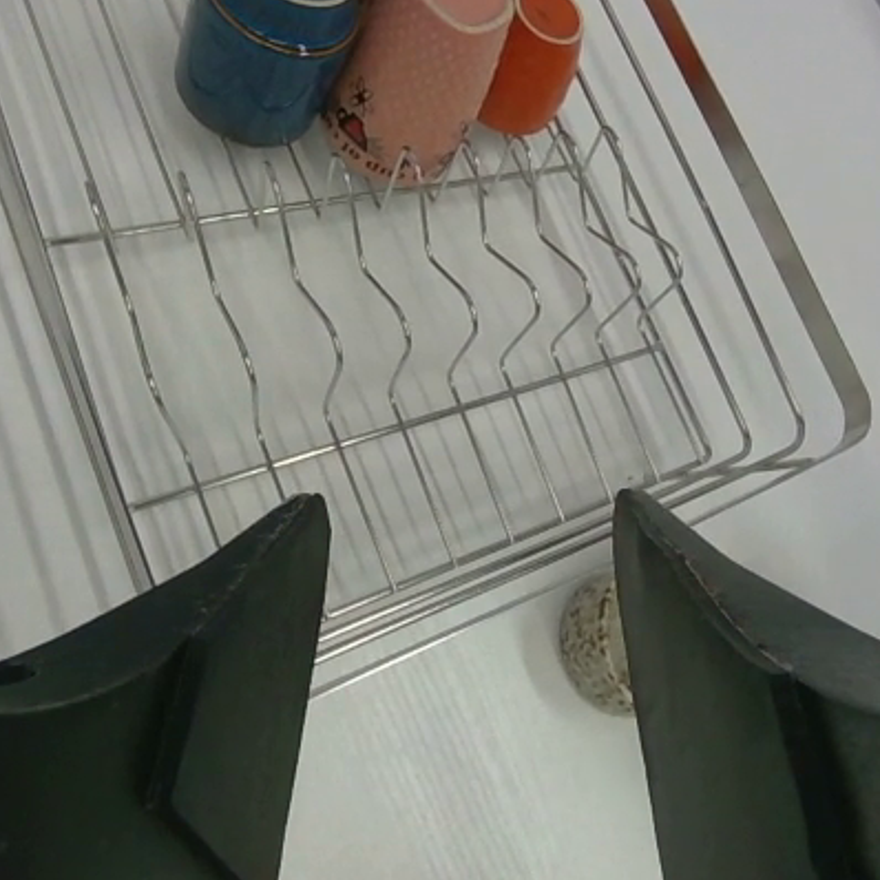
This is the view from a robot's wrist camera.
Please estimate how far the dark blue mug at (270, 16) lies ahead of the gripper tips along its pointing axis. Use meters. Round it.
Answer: 0.24 m.
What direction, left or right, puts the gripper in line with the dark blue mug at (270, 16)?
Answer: Left!
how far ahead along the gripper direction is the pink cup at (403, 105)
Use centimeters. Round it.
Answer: I'd say 25 cm.
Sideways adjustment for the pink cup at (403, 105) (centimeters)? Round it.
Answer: Roughly 3 cm left for the pink cup at (403, 105).
